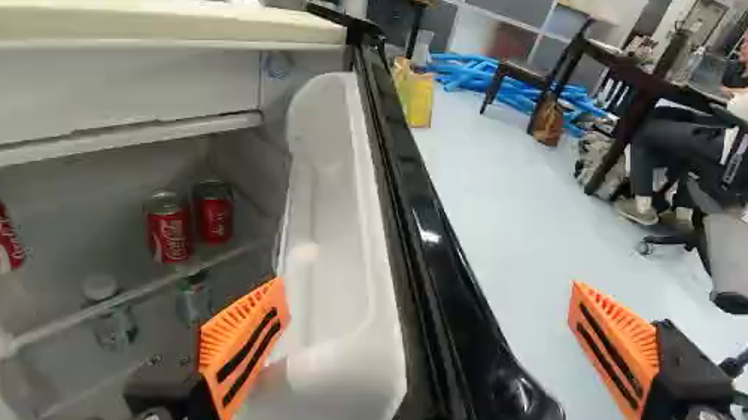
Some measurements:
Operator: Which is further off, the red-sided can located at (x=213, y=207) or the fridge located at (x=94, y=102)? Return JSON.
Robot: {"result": "red-sided can"}
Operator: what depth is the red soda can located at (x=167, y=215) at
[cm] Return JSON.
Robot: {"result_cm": 51.5}
